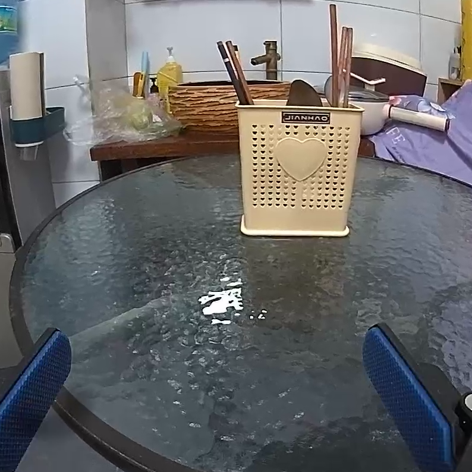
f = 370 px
Edge to edge, the cream perforated utensil holder spans 13.0 centimeters.
The z-distance from the camera to the cream perforated utensil holder is 38.9 centimeters.
